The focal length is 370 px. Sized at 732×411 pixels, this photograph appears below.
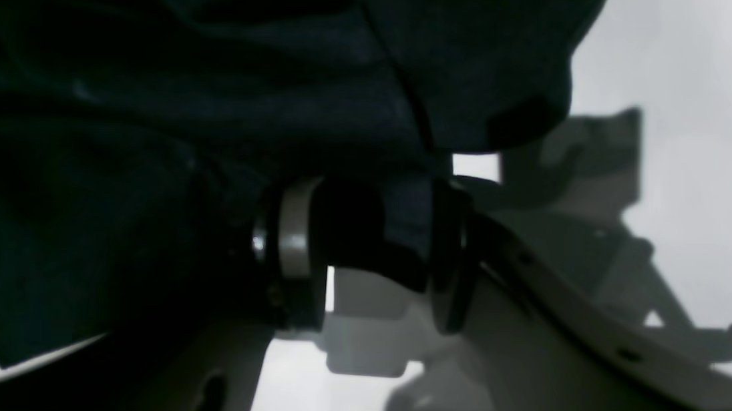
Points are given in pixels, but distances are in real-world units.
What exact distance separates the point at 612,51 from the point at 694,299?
0.085 metres

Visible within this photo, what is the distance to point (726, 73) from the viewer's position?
0.357 feet

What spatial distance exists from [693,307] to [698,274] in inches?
0.44

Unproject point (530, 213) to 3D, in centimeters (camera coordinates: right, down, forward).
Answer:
(5.4, 0.3, 12.0)

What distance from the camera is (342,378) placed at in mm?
138

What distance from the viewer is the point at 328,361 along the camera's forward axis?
13.9 cm

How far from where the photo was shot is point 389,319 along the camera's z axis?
0.438ft

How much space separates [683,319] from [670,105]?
0.231 ft

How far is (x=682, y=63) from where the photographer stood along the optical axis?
110mm

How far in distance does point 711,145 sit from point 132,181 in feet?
0.616

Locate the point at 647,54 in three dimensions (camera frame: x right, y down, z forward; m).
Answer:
(0.087, -0.046, 0.112)

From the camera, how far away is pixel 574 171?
11.8cm

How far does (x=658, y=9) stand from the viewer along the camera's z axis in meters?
0.110

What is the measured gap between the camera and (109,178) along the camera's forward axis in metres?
0.126

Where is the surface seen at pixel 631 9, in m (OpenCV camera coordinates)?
(0.081, -0.060, 0.111)

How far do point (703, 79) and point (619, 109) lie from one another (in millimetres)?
25

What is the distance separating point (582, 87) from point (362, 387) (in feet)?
0.423

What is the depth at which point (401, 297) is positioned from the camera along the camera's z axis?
0.432 feet
